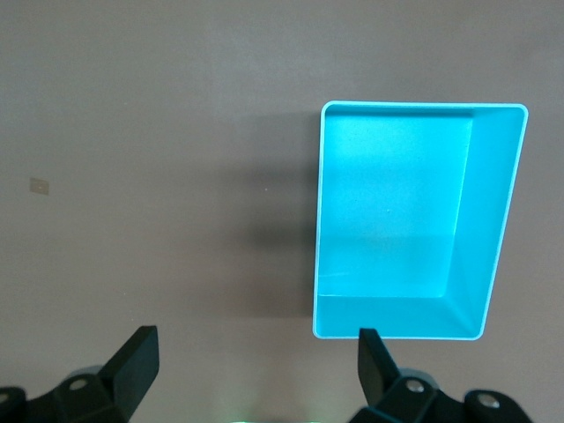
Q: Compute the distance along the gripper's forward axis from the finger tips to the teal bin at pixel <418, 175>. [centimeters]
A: Approximately 36.1 cm.
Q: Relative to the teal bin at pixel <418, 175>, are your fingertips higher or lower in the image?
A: In the image, the fingertips appear lower than the teal bin at pixel <418, 175>.
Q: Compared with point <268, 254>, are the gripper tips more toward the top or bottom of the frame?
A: The gripper tips are nearer the bottom of the frame than point <268, 254>.
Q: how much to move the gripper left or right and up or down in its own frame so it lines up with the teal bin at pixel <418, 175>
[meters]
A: You'd move 0.217 m to the right and 0.075 m up.
